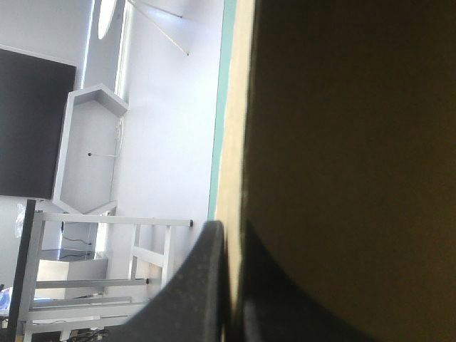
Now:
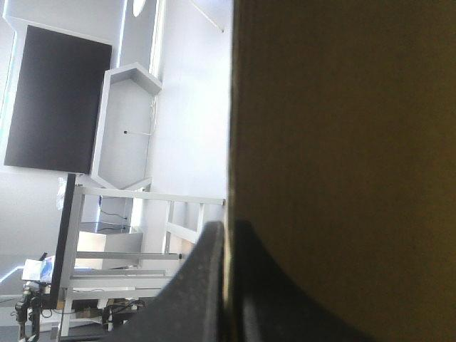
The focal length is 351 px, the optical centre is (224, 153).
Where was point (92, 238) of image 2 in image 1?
[54, 266]
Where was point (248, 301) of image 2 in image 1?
on the gripper
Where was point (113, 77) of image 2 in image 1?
[77, 98]
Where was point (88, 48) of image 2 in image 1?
[51, 69]
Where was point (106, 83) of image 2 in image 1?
[69, 105]
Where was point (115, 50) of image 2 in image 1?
[79, 71]
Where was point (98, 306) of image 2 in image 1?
[60, 339]
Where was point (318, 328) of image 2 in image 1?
on the gripper
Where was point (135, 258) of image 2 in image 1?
[100, 285]
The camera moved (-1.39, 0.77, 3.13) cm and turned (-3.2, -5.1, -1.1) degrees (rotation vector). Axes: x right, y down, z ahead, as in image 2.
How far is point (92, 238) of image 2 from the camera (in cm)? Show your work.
Same point in image 1: (54, 266)
Lens distortion: small
Corrected for the turn = (54, 266) rotated by (3.2, 5.1, 1.1) degrees = (92, 238)
Shift in x = 92 − 92 = 0 px, too small to triangulate
Estimated depth ≈ 496.9 cm
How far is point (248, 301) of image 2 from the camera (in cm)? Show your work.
Same point in image 1: it moves with the camera, so can't triangulate
Estimated depth ≈ 7.2 cm
